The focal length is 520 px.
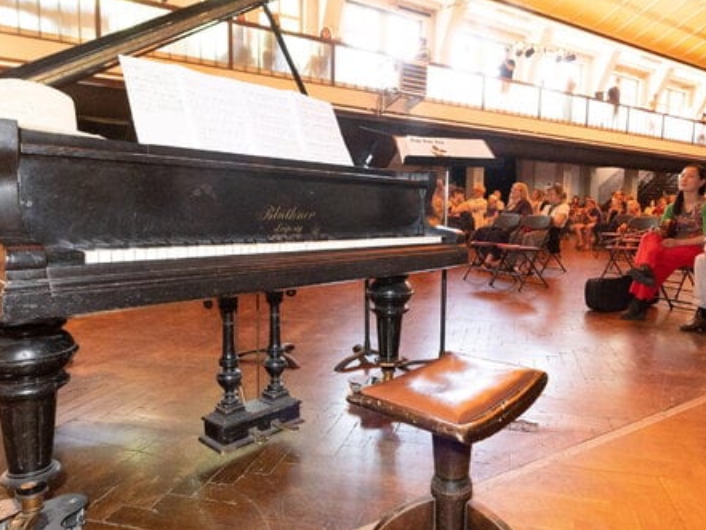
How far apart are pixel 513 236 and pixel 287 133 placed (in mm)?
6200

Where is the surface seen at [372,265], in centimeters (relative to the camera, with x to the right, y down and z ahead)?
(8, 0, 196)

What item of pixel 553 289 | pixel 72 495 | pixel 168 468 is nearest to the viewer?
pixel 72 495

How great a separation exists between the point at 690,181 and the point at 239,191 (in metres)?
4.25

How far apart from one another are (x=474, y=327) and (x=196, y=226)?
2985 mm

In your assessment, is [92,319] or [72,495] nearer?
[72,495]

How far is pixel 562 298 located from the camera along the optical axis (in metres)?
5.43

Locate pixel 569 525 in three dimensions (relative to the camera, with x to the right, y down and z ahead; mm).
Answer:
(692, 829, 1584)

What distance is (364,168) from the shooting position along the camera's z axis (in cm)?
210

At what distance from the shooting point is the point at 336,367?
297 centimetres

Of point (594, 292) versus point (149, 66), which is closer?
point (149, 66)

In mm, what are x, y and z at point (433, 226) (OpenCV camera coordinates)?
(392, -182, 2440)

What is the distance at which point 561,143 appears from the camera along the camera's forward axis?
13.0 metres

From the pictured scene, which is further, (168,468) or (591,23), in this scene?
(591,23)

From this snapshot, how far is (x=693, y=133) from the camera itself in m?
16.1

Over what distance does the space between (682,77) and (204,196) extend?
2163cm

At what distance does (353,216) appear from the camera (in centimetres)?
213

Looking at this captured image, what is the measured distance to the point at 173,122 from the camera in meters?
1.69

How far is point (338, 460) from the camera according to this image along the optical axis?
2.10m

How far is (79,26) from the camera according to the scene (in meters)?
7.75

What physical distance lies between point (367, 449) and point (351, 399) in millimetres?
1085

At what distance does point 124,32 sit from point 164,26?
0.15 meters

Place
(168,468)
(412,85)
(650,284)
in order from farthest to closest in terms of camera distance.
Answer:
(412,85), (650,284), (168,468)
